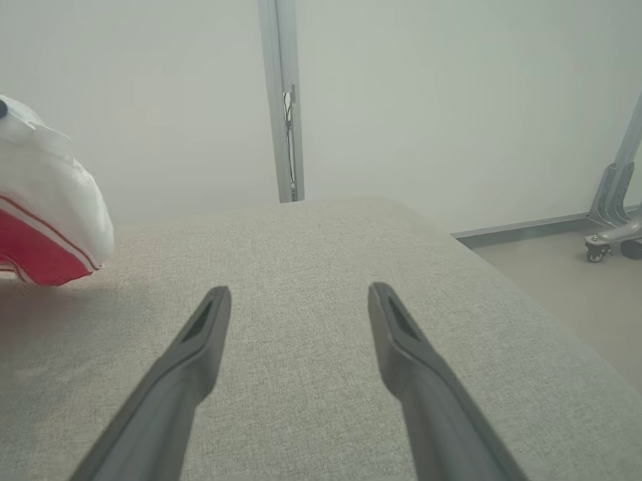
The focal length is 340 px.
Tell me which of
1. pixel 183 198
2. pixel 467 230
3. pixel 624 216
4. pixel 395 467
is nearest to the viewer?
pixel 395 467

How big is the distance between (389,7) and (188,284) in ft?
2.299

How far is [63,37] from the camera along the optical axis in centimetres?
59.5

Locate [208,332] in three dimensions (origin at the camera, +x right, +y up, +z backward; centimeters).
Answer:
(-2.8, -2.3, -8.2)

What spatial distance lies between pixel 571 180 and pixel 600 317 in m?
0.408

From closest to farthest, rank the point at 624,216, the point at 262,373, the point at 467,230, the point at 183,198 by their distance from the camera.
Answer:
the point at 262,373, the point at 183,198, the point at 467,230, the point at 624,216

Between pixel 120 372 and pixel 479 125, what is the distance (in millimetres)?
944

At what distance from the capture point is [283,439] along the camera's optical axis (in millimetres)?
201

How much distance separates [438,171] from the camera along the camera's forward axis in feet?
3.064

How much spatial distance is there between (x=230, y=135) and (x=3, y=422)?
652 millimetres

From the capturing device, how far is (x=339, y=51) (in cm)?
73.6

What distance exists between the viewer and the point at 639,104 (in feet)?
3.361

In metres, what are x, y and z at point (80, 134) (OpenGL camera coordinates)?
(-0.485, 0.214, -0.665)

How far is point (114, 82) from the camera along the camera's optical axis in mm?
648

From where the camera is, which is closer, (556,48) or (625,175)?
(556,48)

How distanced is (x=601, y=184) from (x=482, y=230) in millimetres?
418

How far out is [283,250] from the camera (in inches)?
15.23

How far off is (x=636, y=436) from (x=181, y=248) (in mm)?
421

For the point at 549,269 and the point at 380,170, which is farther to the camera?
the point at 549,269

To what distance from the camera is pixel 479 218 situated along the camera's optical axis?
41.31 inches

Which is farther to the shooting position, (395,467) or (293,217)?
(293,217)

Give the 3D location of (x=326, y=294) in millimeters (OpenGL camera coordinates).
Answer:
(5, -51, -317)

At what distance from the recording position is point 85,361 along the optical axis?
0.792 ft
